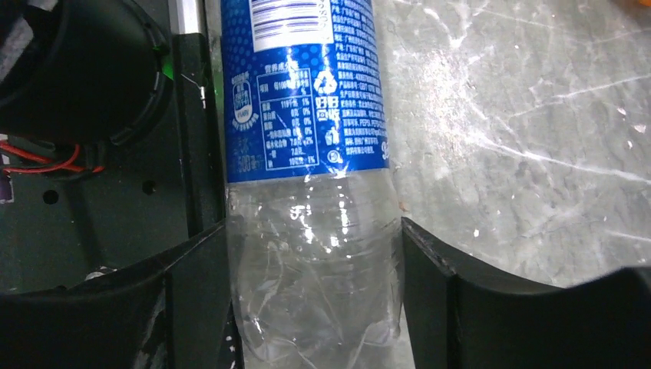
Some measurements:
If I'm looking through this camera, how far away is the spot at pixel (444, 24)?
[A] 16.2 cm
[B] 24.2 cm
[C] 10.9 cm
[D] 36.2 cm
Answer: [A] 16.2 cm
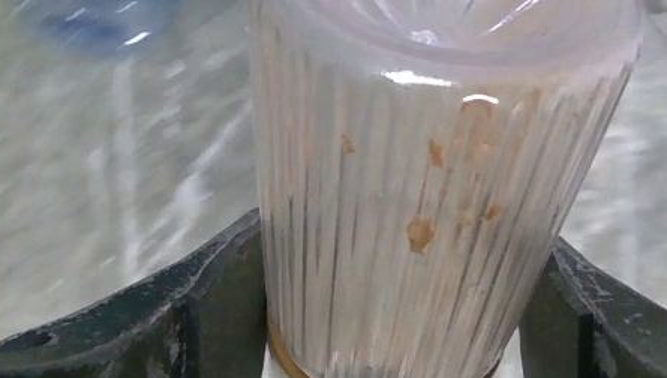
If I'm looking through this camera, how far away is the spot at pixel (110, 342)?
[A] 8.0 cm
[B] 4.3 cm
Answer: [A] 8.0 cm
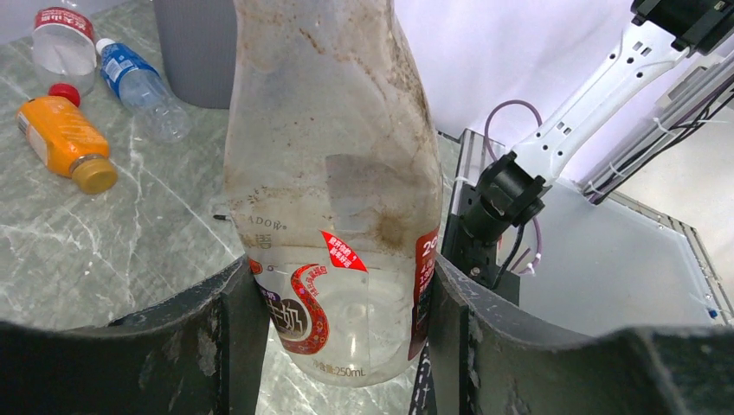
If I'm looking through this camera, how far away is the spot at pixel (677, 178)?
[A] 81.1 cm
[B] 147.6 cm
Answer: [A] 81.1 cm
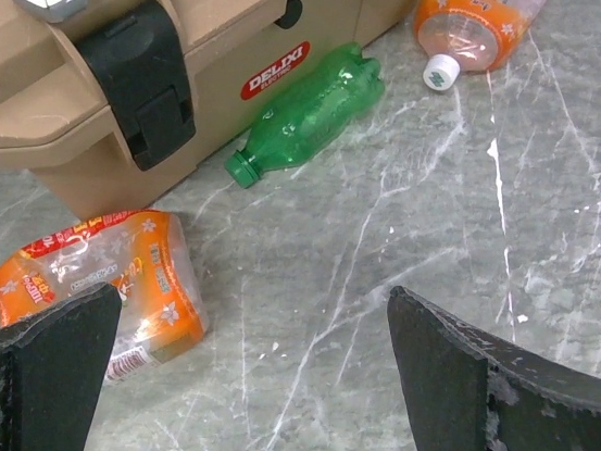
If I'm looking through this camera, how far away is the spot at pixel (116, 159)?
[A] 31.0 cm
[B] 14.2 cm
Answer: [A] 31.0 cm
